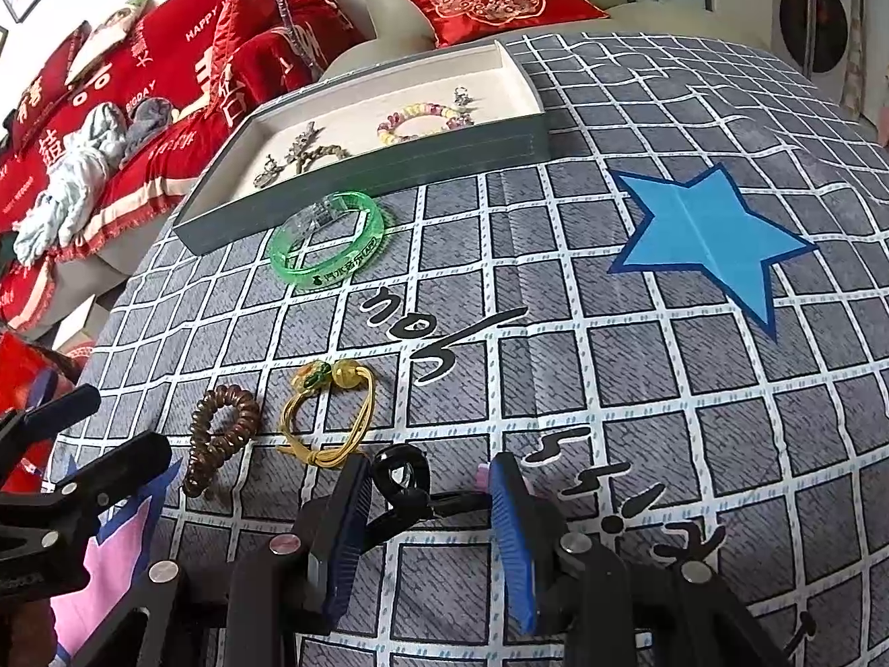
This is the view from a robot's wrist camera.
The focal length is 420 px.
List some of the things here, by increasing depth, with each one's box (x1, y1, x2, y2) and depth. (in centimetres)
1. brown coiled hair tie: [182, 385, 260, 498], 16.8 cm
2. shallow rectangular box: [173, 42, 549, 255], 21.9 cm
3. green plastic bracelet: [269, 192, 385, 288], 25.8 cm
4. colorful beaded bracelet: [377, 103, 473, 146], 27.7 cm
5. light grey cloth: [122, 97, 174, 161], 111.2 cm

